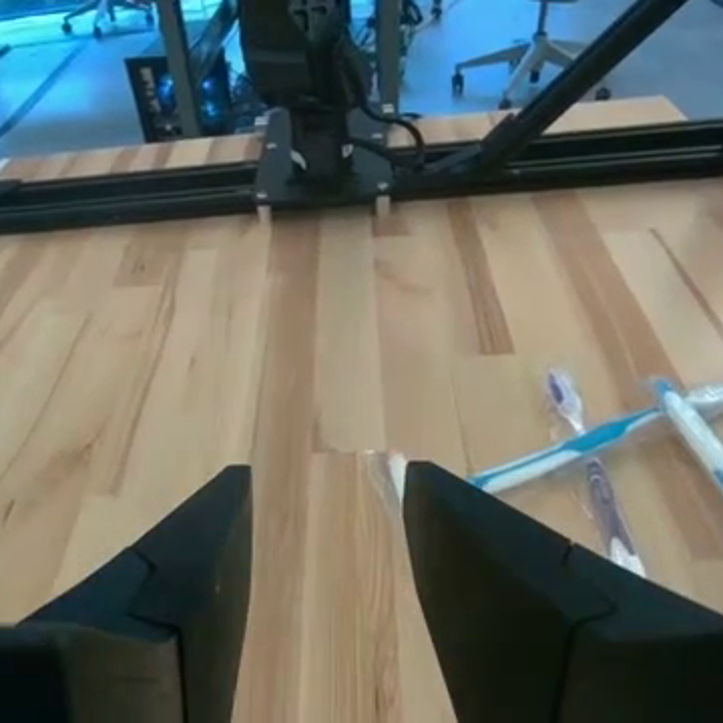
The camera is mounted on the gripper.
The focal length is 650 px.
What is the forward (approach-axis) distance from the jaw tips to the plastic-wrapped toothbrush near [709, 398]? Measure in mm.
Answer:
Roughly 232 millimetres.
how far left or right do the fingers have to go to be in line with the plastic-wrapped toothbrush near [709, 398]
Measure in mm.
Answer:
228 millimetres right.
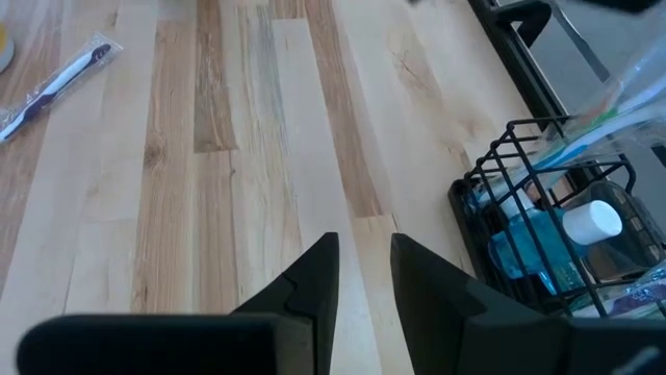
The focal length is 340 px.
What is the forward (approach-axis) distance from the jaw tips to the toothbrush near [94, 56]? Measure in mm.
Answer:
Roughly 282 millimetres.
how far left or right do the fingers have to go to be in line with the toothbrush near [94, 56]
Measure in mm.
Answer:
264 millimetres left.
